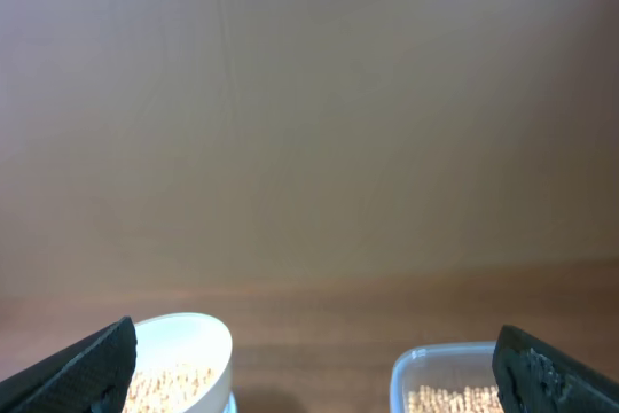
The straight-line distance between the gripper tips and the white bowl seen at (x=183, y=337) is 38.5 centimeters.
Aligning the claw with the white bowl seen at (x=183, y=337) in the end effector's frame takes 15.4 centimeters left and 24.5 centimeters down.
